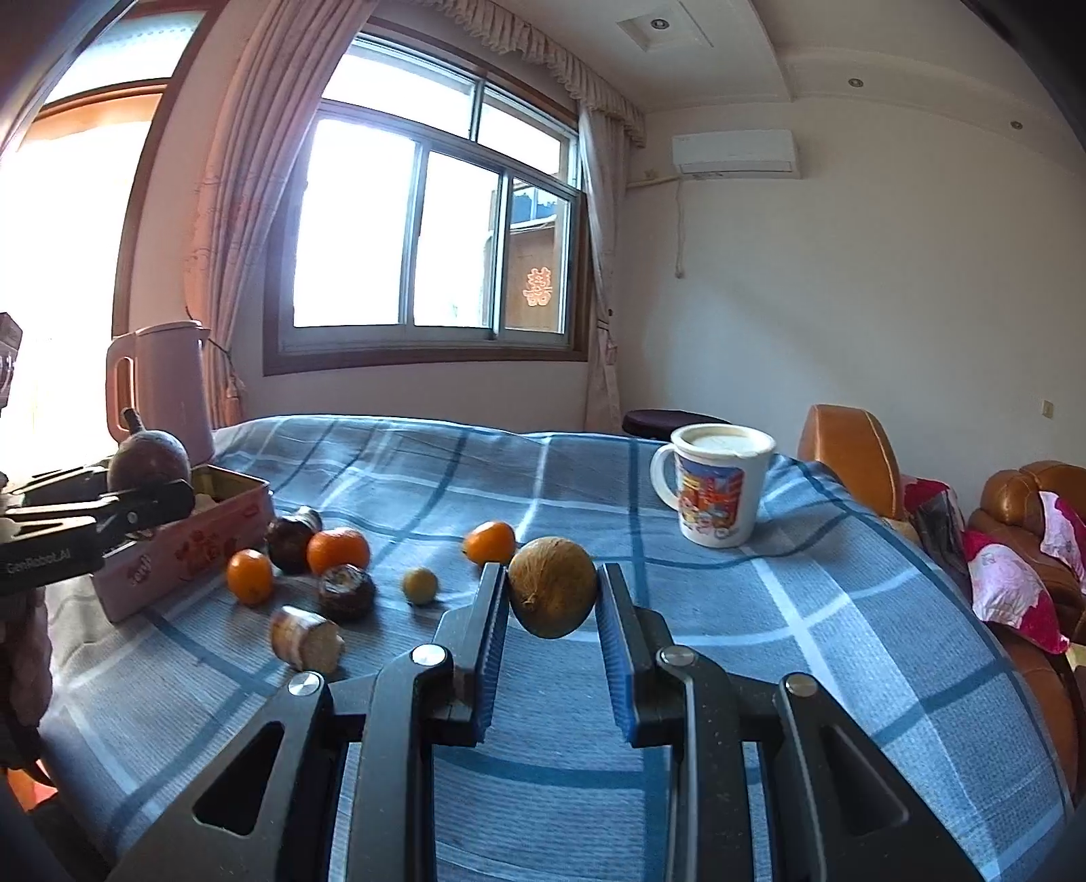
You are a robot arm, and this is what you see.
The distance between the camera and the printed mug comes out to 33.7 cm.
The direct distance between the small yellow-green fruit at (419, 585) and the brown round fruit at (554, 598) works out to 17.7 cm.
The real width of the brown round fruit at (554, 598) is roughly 2.4 cm.
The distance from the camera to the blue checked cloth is 22.1 cm.
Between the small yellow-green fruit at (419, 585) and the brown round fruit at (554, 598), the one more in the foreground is the brown round fruit.
